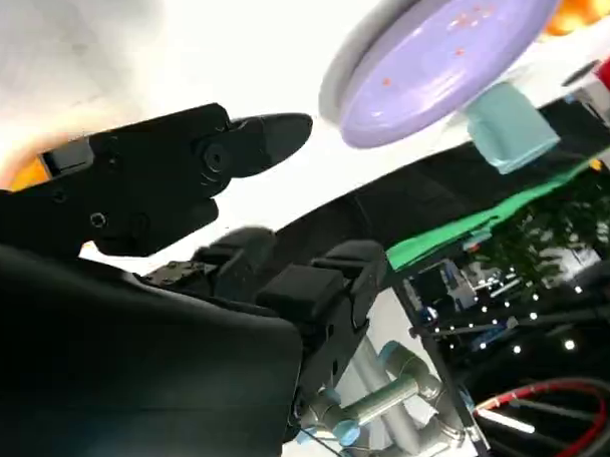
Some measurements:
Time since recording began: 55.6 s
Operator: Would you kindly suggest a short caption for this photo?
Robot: Robot at work over a white table
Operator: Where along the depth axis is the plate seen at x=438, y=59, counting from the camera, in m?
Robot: 0.348 m
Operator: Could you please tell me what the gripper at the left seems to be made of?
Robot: Hard plastic or metal
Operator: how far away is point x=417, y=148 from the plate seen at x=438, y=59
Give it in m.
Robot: 0.230 m
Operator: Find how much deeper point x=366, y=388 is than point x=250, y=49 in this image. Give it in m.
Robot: 1.493 m
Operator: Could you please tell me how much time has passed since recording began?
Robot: 55.6 s
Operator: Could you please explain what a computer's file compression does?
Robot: It makes files take up less storage space by encoding their data more efficiently.
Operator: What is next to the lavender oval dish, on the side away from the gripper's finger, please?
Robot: A pale teal, block-like object
